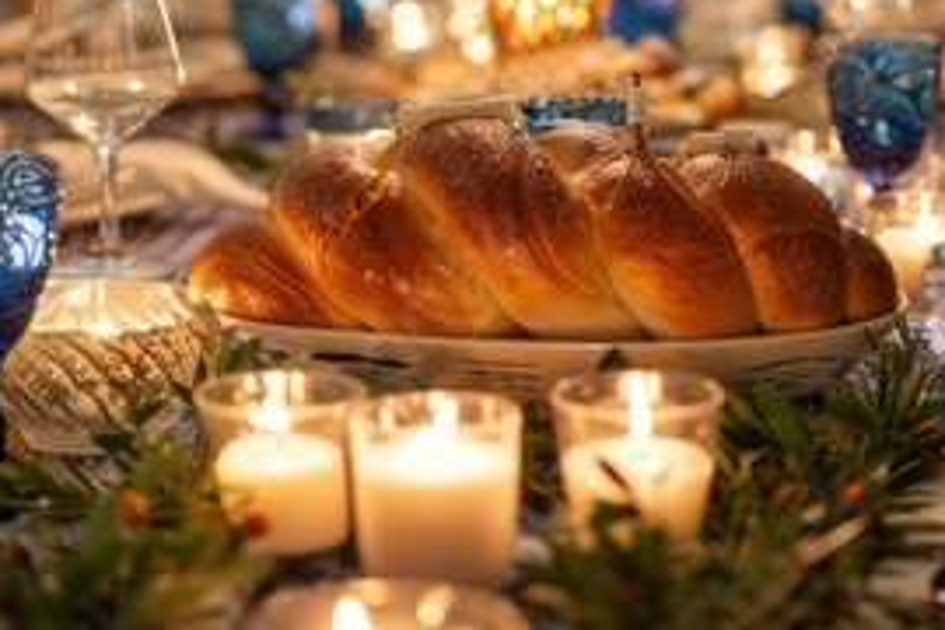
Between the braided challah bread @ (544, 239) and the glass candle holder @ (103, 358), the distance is 0.20 m.
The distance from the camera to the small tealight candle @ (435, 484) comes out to 1.42 m.
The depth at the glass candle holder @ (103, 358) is 1.62 m.
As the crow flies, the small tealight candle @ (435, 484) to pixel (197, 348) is 0.25 m.
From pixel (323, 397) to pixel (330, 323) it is 0.21 m.
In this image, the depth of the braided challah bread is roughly 1.64 m.
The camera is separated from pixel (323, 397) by 1.48 m.
